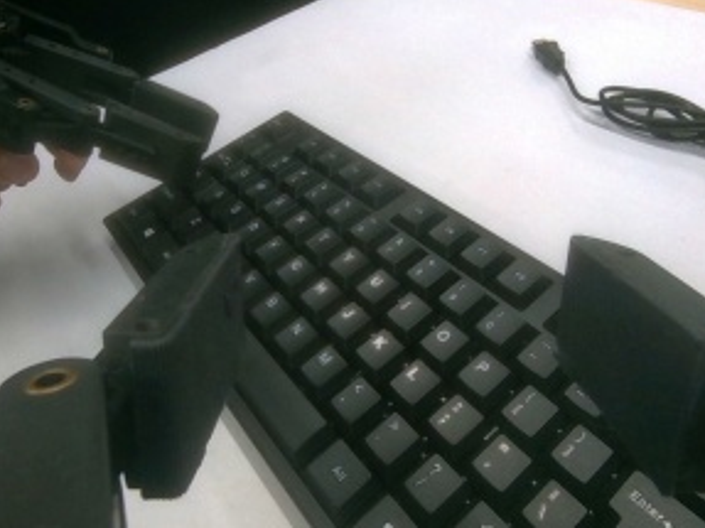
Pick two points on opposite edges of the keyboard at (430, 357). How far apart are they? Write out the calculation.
True size ≈ 12.7 cm
Opposite edges: (279, 477), (547, 266)
Size in the image = √((547 - 279)² + (477 - 266)²) = 341 px
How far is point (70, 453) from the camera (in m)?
0.052
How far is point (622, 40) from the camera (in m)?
0.366
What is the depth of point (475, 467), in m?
0.160
